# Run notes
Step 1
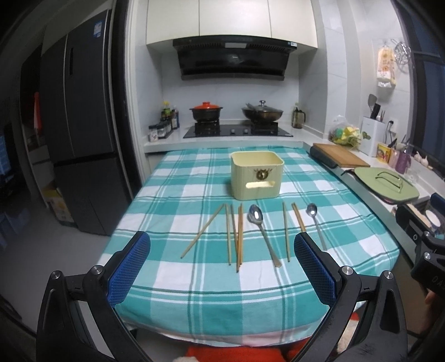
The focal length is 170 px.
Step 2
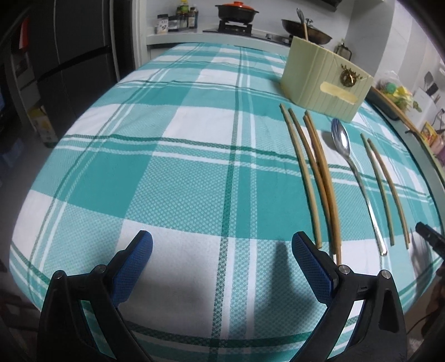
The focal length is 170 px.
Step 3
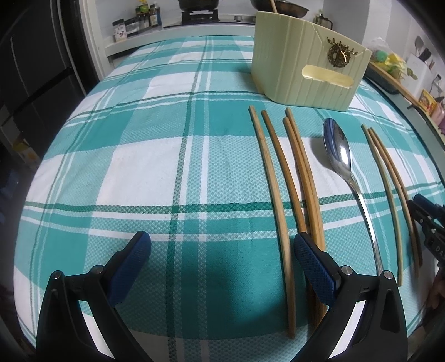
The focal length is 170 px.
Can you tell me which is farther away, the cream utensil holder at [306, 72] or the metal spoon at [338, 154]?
The cream utensil holder
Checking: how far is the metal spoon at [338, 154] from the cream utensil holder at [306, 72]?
About 113 mm
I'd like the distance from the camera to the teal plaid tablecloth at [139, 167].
About 149 mm
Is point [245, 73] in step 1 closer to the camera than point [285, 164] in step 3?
No
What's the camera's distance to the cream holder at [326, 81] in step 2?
About 213 mm
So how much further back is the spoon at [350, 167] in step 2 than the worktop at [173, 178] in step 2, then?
About 36 mm
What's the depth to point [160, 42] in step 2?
About 545 mm
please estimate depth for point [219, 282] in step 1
About 306 mm
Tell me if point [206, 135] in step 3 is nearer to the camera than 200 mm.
Yes
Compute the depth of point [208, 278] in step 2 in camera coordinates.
About 103 mm
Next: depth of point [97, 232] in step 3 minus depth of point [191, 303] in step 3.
About 23 mm
